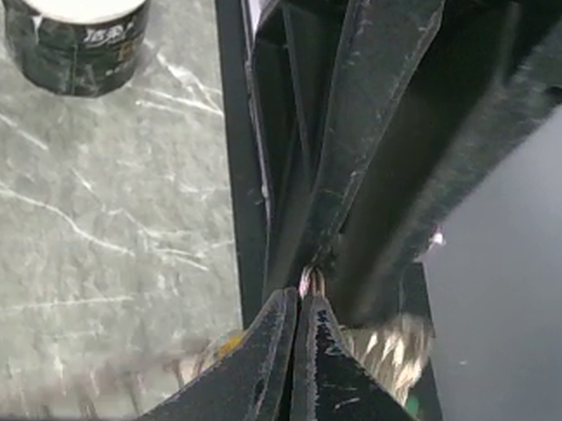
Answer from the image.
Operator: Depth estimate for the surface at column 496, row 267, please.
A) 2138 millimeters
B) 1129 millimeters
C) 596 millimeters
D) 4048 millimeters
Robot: C
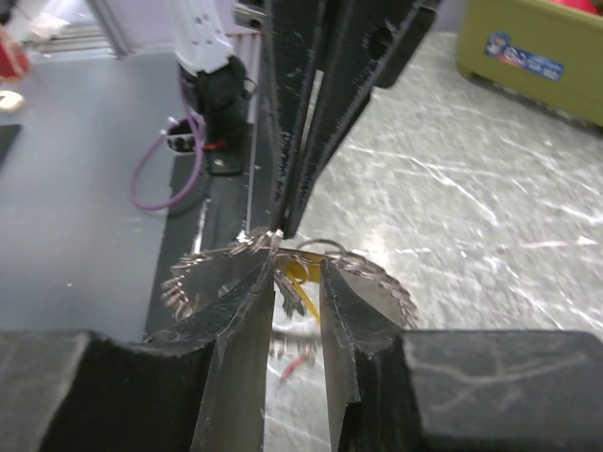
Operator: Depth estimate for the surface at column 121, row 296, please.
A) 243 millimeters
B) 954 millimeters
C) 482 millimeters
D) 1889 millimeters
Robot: C
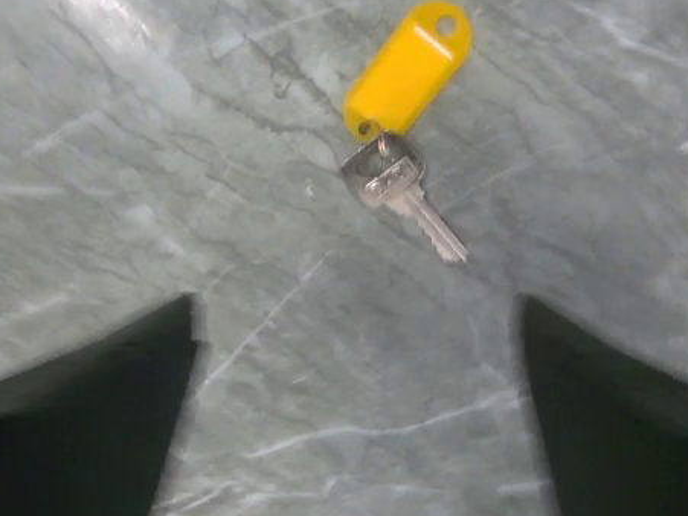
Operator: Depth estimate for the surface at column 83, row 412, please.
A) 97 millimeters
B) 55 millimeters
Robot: A
